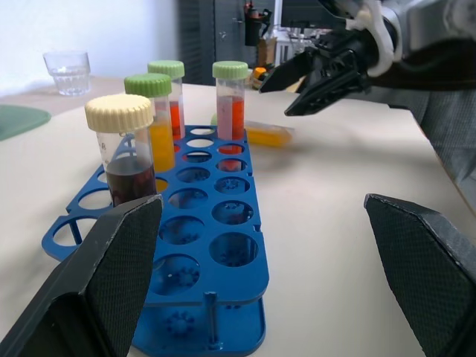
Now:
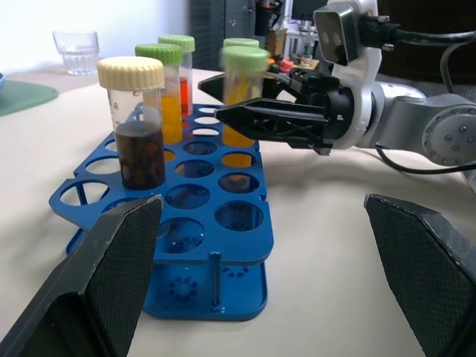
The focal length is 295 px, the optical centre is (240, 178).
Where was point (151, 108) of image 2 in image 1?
[140, 143]
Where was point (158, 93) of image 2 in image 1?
[146, 128]
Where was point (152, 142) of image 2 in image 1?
[142, 178]
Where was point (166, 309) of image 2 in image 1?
[163, 348]
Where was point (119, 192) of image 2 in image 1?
hidden
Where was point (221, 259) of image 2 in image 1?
[216, 300]
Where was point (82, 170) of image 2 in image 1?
[74, 206]
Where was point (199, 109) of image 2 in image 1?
[191, 131]
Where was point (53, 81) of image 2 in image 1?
[44, 103]
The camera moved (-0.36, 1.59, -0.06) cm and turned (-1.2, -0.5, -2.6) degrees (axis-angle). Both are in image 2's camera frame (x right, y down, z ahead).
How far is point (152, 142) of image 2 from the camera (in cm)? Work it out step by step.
In image 1: (142, 178)
Lens distortion: small
Without the rotation = (142, 178) rotated by (1.2, 0.5, 2.6) degrees = (145, 167)
Disparity in y = 167 - 142 = 25 px
Pixels from centre = 167 - 178 = -11 px
Depth = (focal length * move down - pixels from centre * move ahead) / disparity = (295 * 1.59 - (-11) * (-0.06)) / 25 = (469.05 - 0.66) / 25 = 468.39 / 25 = 18.7 cm
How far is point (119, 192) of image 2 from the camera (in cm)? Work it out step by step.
In image 1: hidden, so can't triangulate
Estimated depth: about 18.7 cm
